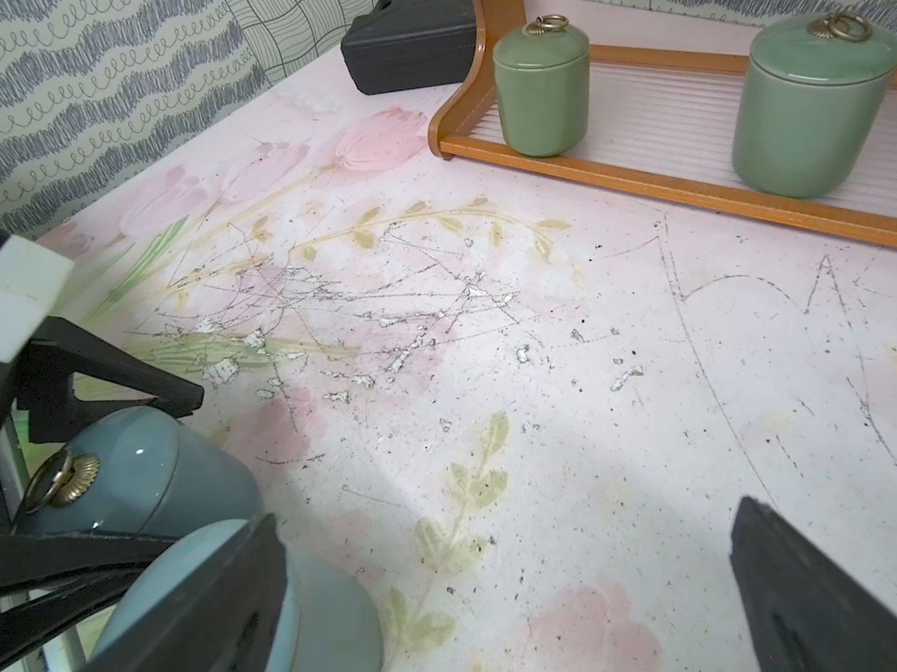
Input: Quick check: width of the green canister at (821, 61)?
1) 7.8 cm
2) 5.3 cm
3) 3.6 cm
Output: 1
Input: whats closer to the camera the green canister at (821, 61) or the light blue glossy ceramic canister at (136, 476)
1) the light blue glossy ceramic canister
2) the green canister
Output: 1
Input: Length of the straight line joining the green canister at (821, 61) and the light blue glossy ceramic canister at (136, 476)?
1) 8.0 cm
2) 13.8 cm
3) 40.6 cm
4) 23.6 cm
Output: 3
